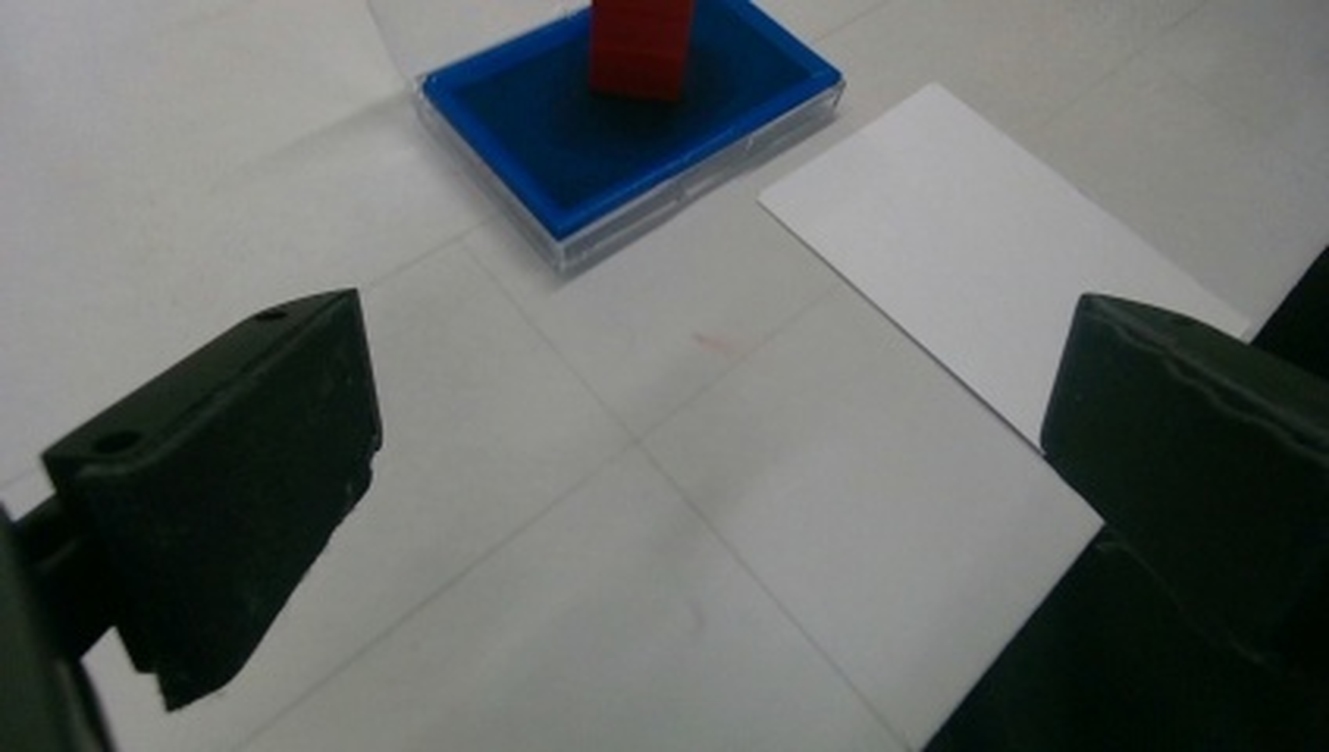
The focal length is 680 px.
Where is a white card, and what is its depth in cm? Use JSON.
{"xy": [973, 258], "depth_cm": 24.2}
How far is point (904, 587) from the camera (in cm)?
18.5
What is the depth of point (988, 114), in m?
0.28
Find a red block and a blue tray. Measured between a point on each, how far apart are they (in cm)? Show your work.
Red block: at (640, 45), depth ≈ 22.9 cm
Blue tray: at (543, 136), depth ≈ 23.0 cm
Difference across the image ≈ 4.5 cm
Depth difference = 23.0 - 22.9 = 0.1 cm
Total distance = √(difference across the image² + depth difference²) = √(4.5² + 0.1²) = 4.5 cm
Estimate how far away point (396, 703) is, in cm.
16.0
